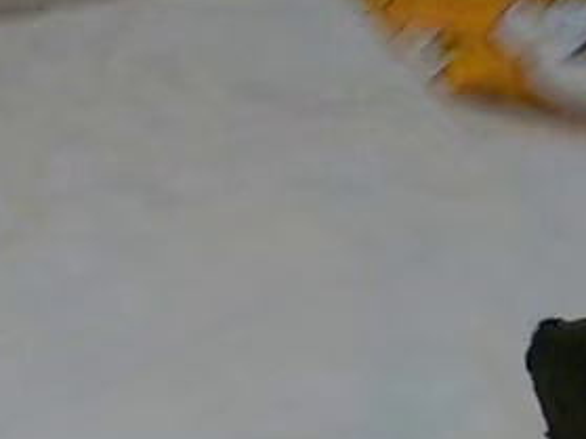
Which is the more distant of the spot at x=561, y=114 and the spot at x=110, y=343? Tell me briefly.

That's the spot at x=561, y=114.

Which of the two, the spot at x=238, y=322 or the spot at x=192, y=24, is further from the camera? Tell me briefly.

the spot at x=192, y=24

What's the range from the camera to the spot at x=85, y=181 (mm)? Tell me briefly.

The camera is 648mm from the spot at x=85, y=181.

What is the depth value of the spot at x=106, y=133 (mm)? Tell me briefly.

The spot at x=106, y=133 sits about 734mm away.

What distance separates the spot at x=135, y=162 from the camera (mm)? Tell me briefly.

Somewhere near 672mm.

